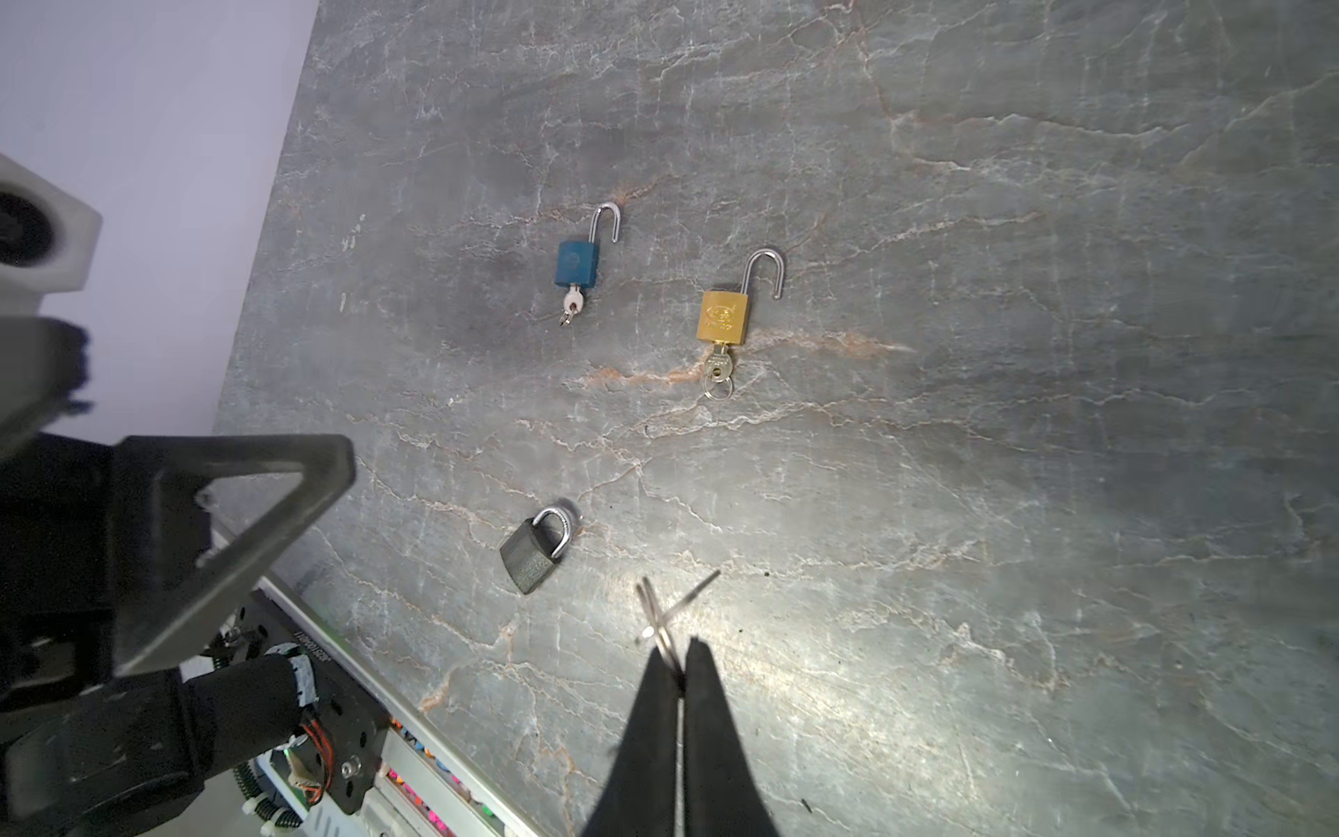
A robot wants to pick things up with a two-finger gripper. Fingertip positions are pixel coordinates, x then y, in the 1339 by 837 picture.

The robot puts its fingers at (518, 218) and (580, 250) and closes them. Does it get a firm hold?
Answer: No

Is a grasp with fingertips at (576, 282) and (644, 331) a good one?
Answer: No

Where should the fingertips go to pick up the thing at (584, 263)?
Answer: [[552, 244], [615, 287]]

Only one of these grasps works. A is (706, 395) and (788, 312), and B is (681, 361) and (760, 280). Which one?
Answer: B

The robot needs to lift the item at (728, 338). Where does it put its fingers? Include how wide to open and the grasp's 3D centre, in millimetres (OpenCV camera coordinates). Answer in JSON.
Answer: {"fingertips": [[683, 334], [766, 343]], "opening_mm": 46, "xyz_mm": [24, -32, 248]}

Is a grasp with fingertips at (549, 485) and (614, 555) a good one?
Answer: No

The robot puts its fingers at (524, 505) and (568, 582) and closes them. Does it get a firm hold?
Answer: Yes

